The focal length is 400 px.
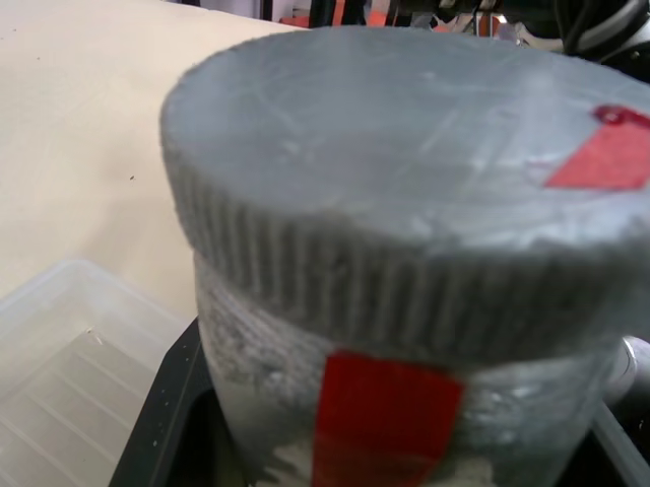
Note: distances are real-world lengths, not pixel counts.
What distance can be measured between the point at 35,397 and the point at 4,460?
2.9 cm

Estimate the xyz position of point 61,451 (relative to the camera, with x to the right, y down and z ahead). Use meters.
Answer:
(-0.120, 0.095, 0.179)

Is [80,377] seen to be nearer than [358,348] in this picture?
No

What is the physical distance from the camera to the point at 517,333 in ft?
0.15

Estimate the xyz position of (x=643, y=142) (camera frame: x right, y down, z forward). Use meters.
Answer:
(0.041, -0.013, 0.051)

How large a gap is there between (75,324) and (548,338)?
0.25 m

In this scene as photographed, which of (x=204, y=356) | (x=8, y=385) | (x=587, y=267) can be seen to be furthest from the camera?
(x=8, y=385)

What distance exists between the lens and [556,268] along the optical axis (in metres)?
0.04

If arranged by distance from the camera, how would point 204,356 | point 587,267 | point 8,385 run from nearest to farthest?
1. point 587,267
2. point 204,356
3. point 8,385

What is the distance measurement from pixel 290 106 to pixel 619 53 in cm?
28.9

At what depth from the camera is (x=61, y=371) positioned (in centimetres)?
20.6

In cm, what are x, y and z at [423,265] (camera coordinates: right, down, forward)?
(1.0, 0.2, 4.2)

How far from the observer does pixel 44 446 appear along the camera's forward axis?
18.0 centimetres

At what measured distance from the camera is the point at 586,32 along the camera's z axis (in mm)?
245

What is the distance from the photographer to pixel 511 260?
4.2cm

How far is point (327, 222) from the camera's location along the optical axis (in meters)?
0.04

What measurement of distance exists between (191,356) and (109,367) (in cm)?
17.7

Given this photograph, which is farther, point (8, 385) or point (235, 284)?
point (8, 385)

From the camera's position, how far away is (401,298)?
0.149 ft

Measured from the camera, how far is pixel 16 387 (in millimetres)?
198

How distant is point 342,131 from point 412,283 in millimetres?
22

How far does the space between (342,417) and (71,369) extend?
208mm
